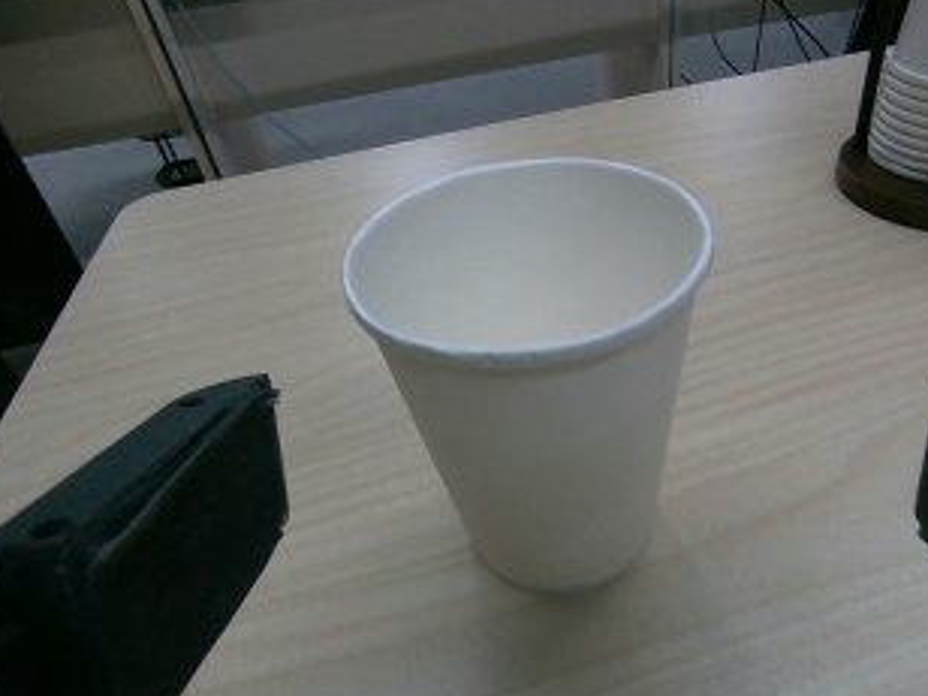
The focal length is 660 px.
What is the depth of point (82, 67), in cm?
136.6
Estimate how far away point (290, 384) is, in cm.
23.9
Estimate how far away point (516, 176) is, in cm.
16.0
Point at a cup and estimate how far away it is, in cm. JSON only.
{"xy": [537, 393], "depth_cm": 11.1}
